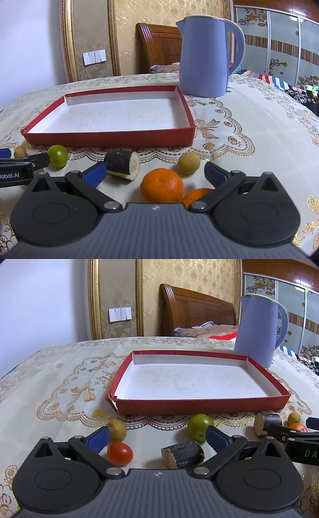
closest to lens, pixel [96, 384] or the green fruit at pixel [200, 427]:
The green fruit at pixel [200, 427]
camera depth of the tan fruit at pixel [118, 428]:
168mm
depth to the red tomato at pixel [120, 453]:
140mm
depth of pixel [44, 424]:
189mm
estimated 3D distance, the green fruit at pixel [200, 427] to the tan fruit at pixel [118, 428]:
97mm
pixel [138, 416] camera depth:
217mm
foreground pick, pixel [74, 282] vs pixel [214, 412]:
Pixel [214, 412]
